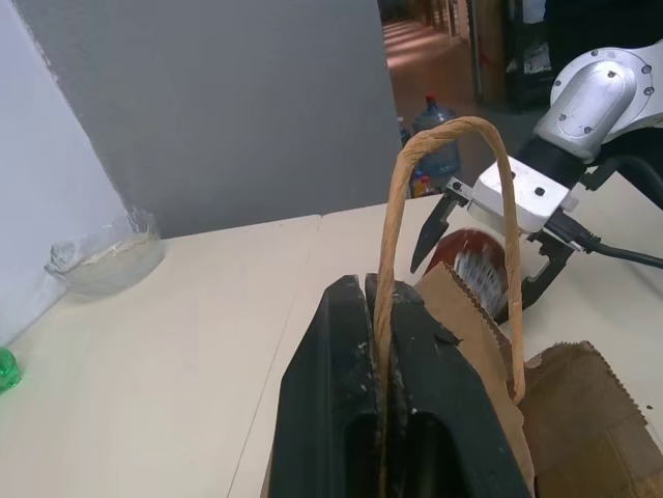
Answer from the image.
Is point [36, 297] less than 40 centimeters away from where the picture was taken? no
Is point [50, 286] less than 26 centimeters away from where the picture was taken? no
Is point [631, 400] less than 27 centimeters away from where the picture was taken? yes
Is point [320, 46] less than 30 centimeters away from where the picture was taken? no
